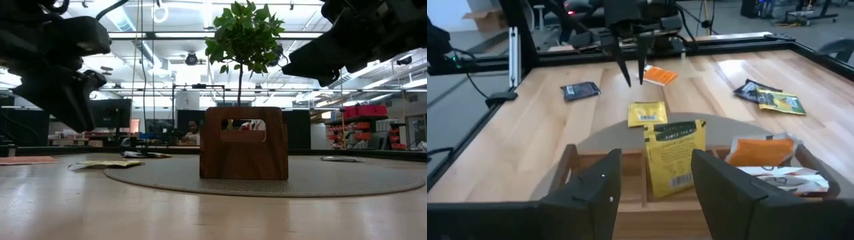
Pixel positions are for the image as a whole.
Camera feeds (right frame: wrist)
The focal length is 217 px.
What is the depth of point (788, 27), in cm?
354.0
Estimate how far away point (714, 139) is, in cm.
32.0
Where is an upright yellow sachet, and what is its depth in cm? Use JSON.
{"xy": [674, 157], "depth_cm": 22.3}
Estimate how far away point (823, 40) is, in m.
2.942
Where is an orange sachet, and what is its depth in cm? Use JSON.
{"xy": [661, 74], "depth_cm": 50.0}
